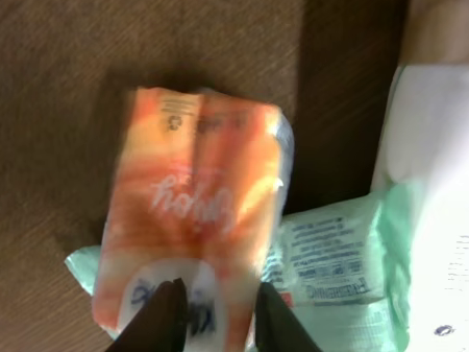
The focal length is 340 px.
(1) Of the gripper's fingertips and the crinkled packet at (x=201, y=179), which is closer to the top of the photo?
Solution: the crinkled packet at (x=201, y=179)
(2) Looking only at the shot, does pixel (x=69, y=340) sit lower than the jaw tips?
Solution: yes
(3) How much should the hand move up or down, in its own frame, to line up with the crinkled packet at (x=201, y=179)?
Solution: 0.030 meters up
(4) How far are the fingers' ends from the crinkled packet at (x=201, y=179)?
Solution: approx. 0.035 meters
